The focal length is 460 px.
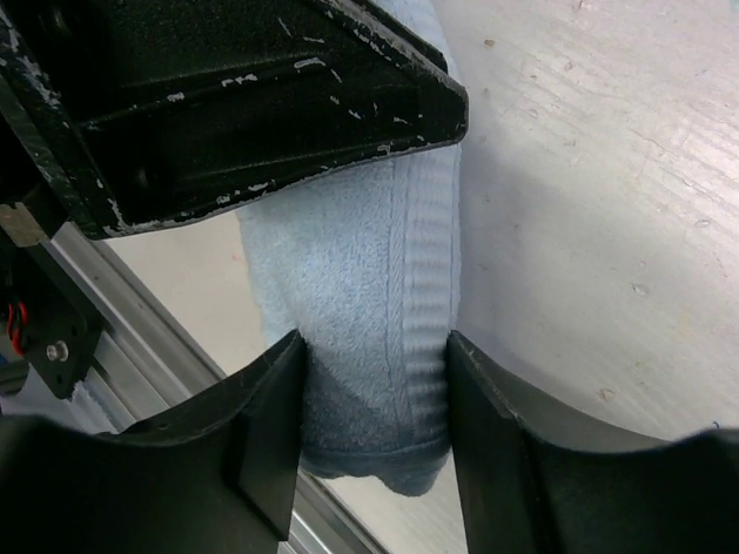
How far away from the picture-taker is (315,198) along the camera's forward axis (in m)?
0.12

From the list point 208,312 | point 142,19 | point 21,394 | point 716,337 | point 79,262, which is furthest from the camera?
point 21,394

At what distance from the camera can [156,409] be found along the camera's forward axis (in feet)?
0.87

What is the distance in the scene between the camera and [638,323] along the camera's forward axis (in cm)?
14.0

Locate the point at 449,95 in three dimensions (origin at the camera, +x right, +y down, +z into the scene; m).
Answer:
(0.017, -0.039, 0.100)

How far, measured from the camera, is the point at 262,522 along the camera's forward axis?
0.274 ft

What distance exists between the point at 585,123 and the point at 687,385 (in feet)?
0.28

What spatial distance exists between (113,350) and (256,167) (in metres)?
0.23

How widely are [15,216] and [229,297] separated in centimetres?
14.6

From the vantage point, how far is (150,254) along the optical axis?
25.6cm

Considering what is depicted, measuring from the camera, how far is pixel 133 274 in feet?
0.87

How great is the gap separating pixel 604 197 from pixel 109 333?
27.7 cm

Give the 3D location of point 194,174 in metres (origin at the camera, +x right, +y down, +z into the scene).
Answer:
(-0.037, -0.022, 0.098)

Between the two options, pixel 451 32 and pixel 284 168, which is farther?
pixel 451 32

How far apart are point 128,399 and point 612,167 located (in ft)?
0.93

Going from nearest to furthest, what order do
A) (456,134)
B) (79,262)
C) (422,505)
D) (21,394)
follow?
(456,134) < (422,505) < (79,262) < (21,394)

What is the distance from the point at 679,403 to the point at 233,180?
0.466 feet

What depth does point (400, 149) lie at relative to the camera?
104 millimetres

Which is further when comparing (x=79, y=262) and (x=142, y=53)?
(x=79, y=262)

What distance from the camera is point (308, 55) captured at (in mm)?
90

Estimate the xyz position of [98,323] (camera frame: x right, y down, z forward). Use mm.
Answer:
(-165, 28, 282)

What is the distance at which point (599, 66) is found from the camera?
139 mm
